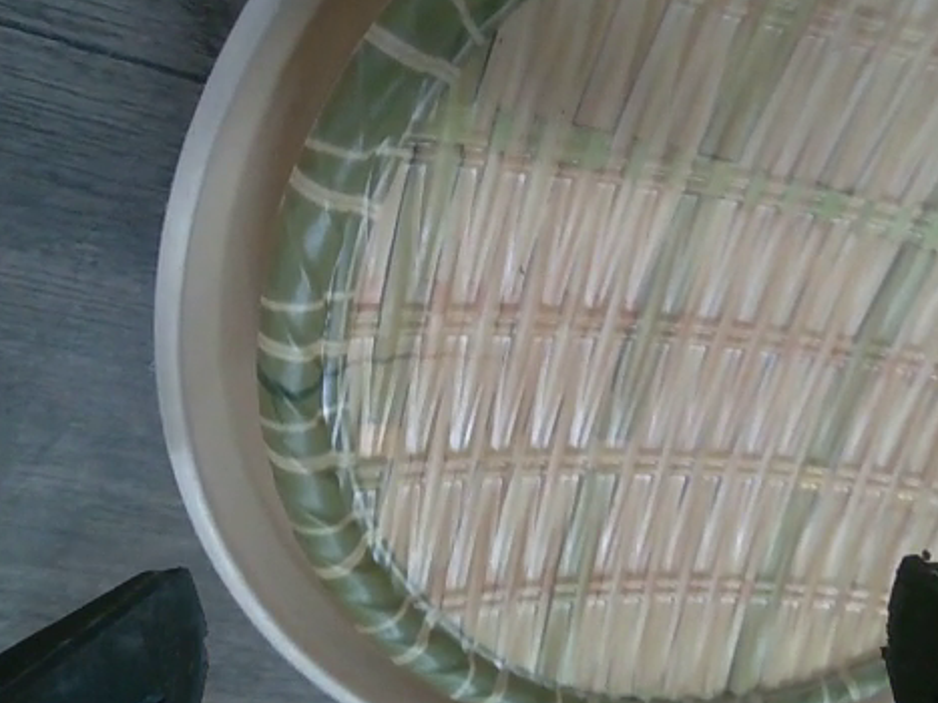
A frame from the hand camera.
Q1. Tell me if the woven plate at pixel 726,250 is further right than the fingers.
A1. Yep

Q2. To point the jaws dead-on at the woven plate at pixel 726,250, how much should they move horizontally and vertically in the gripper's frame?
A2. Move the gripper 1.2in to the right and 1.0in up.

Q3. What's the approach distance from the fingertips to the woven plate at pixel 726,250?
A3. 2.3in along the approach axis.

